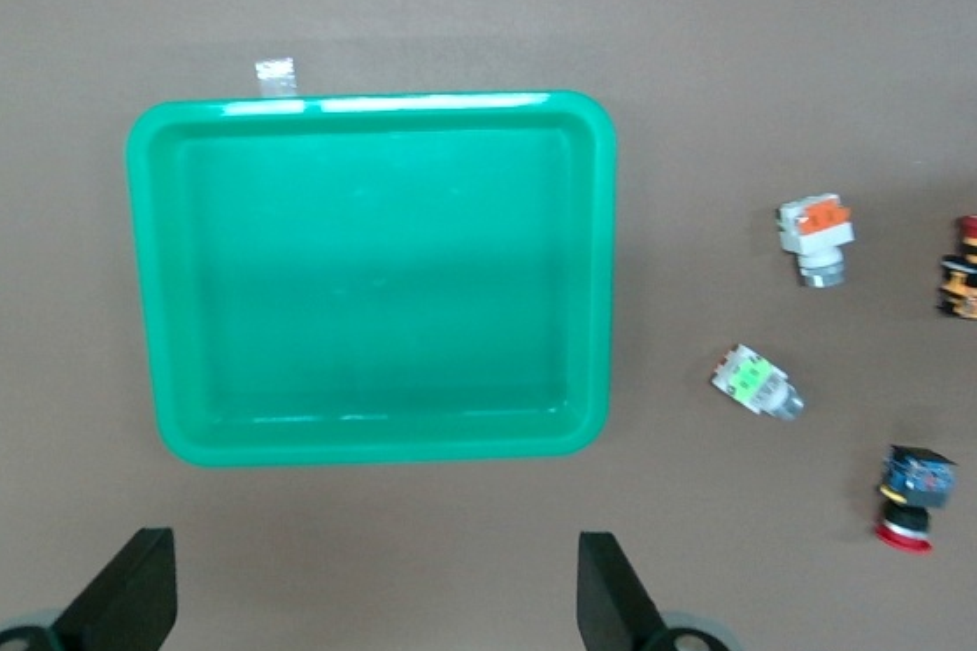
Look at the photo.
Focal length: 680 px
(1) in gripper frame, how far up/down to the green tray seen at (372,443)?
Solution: 0.084 metres down
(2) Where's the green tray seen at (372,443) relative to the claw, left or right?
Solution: Left
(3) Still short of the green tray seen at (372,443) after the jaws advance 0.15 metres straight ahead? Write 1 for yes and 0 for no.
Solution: 1
